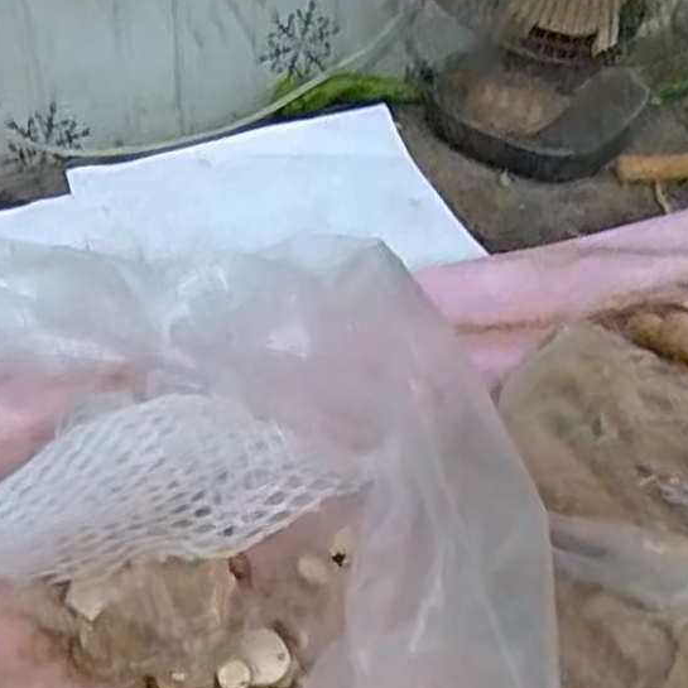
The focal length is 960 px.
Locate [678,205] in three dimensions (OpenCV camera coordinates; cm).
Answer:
(31.9, -13.3, 93.4)

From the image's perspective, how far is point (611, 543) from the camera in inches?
20.19

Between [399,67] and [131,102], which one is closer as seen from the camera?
[131,102]

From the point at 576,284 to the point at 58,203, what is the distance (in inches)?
18.66

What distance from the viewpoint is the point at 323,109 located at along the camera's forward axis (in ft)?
3.204

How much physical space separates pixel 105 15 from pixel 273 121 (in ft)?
0.690

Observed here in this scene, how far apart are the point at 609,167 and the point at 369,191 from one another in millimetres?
240

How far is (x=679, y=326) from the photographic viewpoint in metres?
0.605

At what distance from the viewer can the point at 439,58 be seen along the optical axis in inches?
41.03

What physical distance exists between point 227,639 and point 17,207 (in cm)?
46.9

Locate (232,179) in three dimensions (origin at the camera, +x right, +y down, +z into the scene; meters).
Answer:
(-0.108, -0.160, 0.920)

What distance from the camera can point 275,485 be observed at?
543 millimetres

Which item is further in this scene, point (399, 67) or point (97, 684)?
point (399, 67)

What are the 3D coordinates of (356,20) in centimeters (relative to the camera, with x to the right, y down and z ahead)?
(1.2, -32.4, 95.1)

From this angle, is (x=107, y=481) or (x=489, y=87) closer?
(x=107, y=481)

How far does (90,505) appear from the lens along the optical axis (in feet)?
1.731

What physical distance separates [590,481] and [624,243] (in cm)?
41.0

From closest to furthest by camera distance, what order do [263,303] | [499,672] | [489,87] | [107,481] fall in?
1. [499,672]
2. [107,481]
3. [263,303]
4. [489,87]

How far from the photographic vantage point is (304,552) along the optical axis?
62.1 centimetres

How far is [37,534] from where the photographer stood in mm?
524

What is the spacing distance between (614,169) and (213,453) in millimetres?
575

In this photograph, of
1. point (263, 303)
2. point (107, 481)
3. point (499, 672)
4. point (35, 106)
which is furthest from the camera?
point (35, 106)

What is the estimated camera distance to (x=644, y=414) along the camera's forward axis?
54.6cm
